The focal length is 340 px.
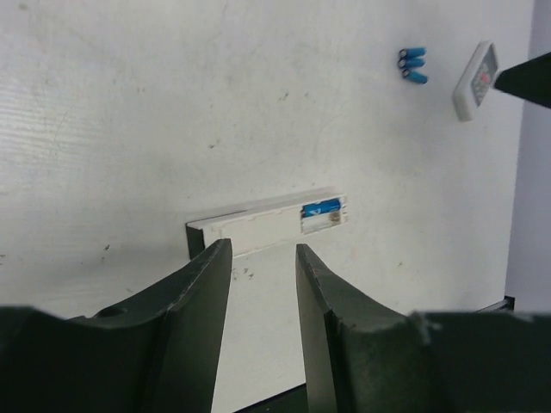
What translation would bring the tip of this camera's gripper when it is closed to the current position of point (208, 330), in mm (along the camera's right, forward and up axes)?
(-15, -45, -20)

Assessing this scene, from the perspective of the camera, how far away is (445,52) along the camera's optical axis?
45.3 centimetres

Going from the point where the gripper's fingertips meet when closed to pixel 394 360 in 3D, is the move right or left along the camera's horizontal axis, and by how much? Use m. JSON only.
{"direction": "right", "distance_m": 0.018}

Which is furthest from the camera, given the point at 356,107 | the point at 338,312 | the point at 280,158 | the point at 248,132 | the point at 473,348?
the point at 356,107

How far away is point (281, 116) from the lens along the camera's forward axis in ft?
0.928

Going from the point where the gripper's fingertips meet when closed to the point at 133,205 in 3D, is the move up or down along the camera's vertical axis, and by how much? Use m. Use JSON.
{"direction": "up", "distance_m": 0.020}

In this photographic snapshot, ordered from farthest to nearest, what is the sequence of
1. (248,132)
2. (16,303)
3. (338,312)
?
1. (248,132)
2. (16,303)
3. (338,312)

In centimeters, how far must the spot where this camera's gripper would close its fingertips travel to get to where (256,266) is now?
13.3

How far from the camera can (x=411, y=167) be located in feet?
1.376

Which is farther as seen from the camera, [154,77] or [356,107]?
[356,107]

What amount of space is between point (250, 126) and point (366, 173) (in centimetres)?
15.6

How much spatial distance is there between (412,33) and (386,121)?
0.118 meters

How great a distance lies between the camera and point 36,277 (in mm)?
183

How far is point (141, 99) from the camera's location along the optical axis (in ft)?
0.692

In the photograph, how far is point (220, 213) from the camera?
25.4 centimetres

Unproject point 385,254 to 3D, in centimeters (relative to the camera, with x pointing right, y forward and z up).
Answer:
(13.2, 39.9, -5.2)

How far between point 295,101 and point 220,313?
21.4 cm

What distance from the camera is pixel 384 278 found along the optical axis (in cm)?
40.2

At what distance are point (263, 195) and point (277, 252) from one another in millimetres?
52

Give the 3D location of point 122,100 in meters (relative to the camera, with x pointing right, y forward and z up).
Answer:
(-0.092, 0.204, 0.067)

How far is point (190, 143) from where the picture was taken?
23.4 centimetres

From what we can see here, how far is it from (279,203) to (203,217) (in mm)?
70

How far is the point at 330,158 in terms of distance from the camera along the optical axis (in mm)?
325

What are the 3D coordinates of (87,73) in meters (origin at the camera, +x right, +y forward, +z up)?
(-0.106, 0.191, 0.078)

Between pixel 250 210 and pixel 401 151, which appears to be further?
pixel 401 151

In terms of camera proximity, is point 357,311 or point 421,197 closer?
point 357,311

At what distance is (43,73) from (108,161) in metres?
0.055
